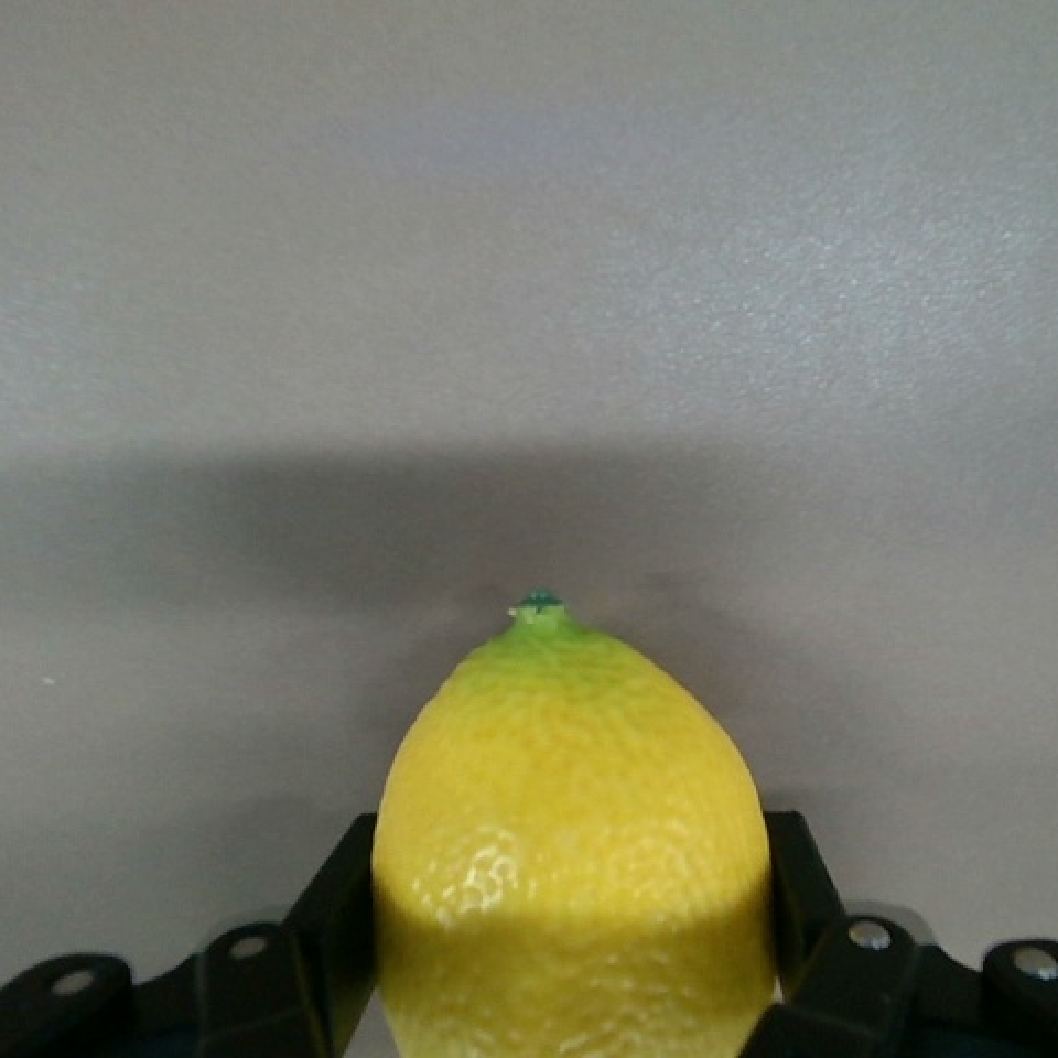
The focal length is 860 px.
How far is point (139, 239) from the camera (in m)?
0.14
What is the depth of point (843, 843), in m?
0.16
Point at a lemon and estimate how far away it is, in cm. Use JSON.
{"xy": [571, 849], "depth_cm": 11.0}
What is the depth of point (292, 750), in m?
0.16
